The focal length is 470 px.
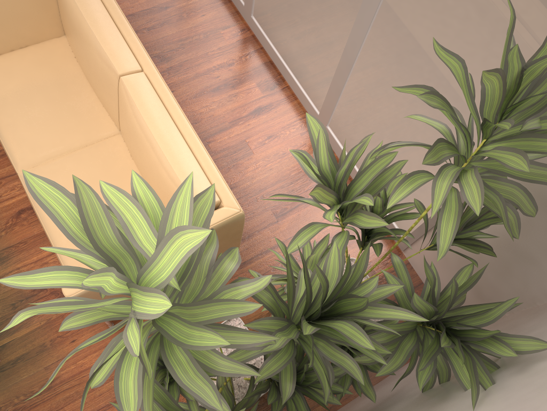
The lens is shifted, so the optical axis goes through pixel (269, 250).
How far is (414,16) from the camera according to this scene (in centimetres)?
208

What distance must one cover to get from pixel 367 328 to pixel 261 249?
97cm

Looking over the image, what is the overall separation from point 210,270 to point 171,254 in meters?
0.46

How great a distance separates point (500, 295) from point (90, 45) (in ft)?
8.09

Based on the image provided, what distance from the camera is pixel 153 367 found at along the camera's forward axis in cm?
119

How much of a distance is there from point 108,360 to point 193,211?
1.37 feet

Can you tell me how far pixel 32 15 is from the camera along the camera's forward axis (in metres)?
2.65

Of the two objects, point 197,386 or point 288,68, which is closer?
point 197,386

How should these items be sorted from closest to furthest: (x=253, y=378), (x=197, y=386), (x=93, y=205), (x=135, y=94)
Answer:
1. (x=93, y=205)
2. (x=197, y=386)
3. (x=253, y=378)
4. (x=135, y=94)

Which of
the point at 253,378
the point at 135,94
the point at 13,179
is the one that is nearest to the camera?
the point at 253,378

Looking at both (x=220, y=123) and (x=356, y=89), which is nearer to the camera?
(x=356, y=89)

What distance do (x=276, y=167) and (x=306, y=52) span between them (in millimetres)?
746

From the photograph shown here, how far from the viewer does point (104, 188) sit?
1.10 meters

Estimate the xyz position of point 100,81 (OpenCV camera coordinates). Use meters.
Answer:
(-0.89, -0.90, 2.49)

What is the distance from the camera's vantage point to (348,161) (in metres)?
1.58

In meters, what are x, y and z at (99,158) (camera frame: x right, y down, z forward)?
(-0.94, -0.51, 2.60)

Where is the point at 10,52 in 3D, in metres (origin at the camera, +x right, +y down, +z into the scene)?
(-1.51, -1.15, 2.74)

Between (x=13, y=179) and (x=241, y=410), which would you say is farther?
(x=13, y=179)

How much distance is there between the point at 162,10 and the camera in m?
3.47

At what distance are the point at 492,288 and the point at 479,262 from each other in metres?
0.16

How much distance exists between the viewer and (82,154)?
2.60 meters

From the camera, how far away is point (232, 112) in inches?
129

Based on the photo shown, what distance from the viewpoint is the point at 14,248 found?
2.79 m
